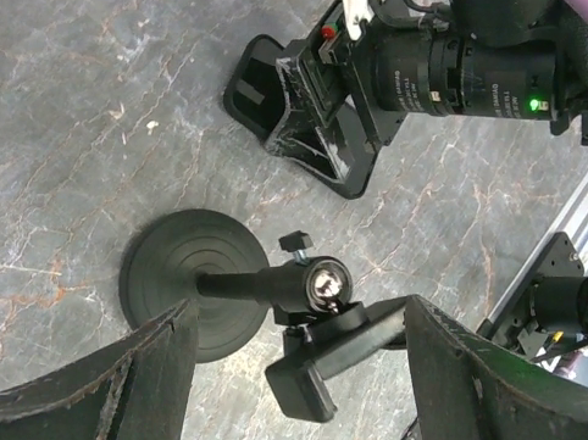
the surface at <136, 255> depth:
32.8 cm
nearer of the surface at <537, 232> and the surface at <433, 319>:
the surface at <433, 319>
viewer distance to the surface at <430, 246>:
47.8 cm
the surface at <377, 328> distance from lens:
19.8 cm
Euclidean distance the surface at <136, 255> to the surface at <433, 319>:
25.4 cm
the surface at <472, 407> depth value:
8.7 cm
direct distance the surface at <472, 407>–the surface at <172, 34>:
35.6 cm
camera-to-surface at <172, 34> distance:
37.1 cm
